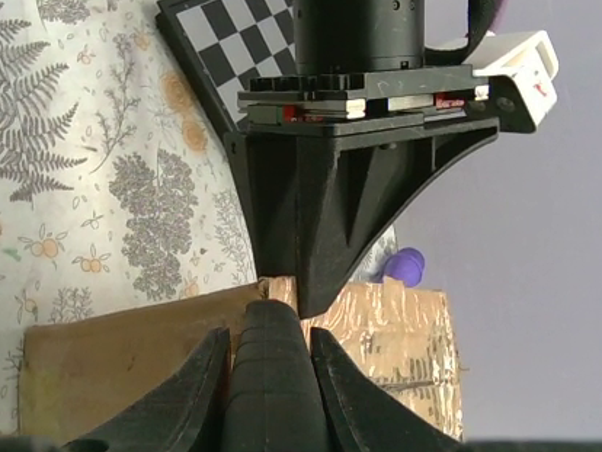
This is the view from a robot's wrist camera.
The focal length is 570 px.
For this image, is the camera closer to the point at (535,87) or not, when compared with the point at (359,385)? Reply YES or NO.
NO
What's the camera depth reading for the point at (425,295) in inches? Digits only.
12.9
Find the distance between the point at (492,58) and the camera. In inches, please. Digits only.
10.7
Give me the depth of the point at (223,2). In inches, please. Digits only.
22.2
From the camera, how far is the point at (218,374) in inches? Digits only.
4.3
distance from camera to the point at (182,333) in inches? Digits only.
9.9
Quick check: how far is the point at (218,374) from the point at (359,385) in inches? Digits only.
1.1
